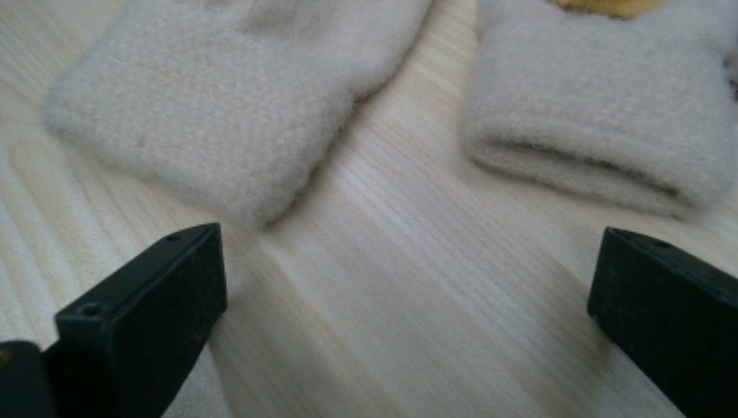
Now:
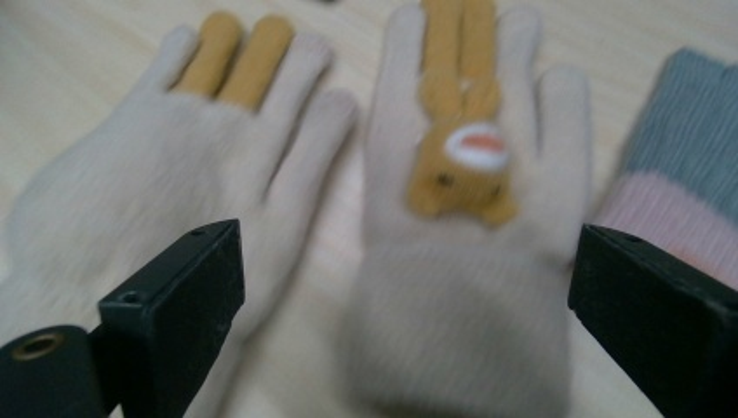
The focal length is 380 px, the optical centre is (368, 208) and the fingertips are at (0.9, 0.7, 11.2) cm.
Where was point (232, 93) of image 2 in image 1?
out of view
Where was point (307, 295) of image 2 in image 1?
[418, 79]
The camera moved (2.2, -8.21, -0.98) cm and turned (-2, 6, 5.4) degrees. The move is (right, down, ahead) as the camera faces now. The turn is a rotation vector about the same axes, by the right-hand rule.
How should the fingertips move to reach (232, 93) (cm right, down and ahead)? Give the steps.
In image 1: out of view, so can't triangulate
Depth by eye ≈ 16.4 cm
Right of the camera = (x − centre x) × depth ÷ focal length = (232 − 368) × 16.4 ÷ 380 = -5.9 cm
Down from the camera = (y − centre y) × depth ÷ focal length = (93 − 208) × 16.4 ÷ 380 = -5.0 cm
Offset = (right, down, depth) − fingertips = (-5.9, -5.0, 16.4) − (0.9, 0.7, 11.2) = (-6.8, -5.7, 5.2) cm
Would the fingertips close on that exact spot? no
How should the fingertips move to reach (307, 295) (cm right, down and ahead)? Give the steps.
In image 1: (418, 79)
Lens distortion: small
Without the rotation = (418, 79) rotated by (2, -6, -5.4) degrees = (365, 63)
Parallax in y = 63 − 295 = -232 px
Pixels from centre = 63 − 208 = -145 px
Depth = (focal length × move down − pixels from centre × move ahead) ÷ parallax = (380 × (-8.21) − (-145) × (-0.98)) ÷ (-232) = (-3119.8 − 142.1) ÷ (-232) = -3261.9 ÷ (-232) = 14.1 cm
Right of the camera = (x − centre x) × depth ÷ focal length = (307 − 368) × 14.1 ÷ 380 = -2.3 cm
Down from the camera = (y − centre y) × depth ÷ focal length = (295 − 208) × 14.1 ÷ 380 = 3.2 cm
Offset = (right, down, depth) − fingertips = (-2.3, 3.2, 14.1) − (0.9, 0.7, 11.2) = (-3.2, 2.5, 2.9) cm
Would the fingertips close on that exact spot? no
